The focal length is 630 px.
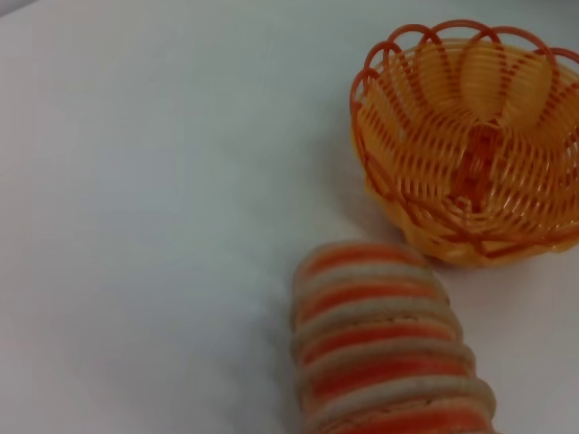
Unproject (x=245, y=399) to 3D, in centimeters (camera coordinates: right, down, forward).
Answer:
(-1.6, 6.5, 22.8)

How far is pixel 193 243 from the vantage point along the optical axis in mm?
280

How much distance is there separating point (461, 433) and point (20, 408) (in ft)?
0.469

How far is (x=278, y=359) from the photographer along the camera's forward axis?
0.791ft

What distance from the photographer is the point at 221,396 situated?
0.227 metres

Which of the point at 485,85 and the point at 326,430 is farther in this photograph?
the point at 485,85

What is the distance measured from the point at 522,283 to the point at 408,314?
0.095 m

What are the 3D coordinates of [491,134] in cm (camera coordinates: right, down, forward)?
(10.7, -4.4, 33.7)

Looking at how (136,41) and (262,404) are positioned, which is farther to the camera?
(136,41)

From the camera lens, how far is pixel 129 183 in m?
0.304

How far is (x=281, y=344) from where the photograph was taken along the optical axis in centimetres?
24.6

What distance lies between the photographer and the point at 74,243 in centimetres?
27.2

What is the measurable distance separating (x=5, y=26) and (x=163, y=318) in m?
0.249

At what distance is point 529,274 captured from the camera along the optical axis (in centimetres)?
28.8

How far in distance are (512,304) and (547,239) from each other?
0.043 m

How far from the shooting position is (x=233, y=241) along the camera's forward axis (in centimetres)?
28.4

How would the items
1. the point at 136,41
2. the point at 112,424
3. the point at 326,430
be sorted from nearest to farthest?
the point at 326,430 < the point at 112,424 < the point at 136,41

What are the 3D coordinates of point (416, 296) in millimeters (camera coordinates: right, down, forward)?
(44, 28, 221)

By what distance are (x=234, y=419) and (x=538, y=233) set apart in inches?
6.23

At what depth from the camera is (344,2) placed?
0.477 meters

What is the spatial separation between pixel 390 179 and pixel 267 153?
0.103 meters

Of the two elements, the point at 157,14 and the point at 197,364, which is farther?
the point at 157,14

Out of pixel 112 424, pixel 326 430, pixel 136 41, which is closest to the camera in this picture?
pixel 326 430
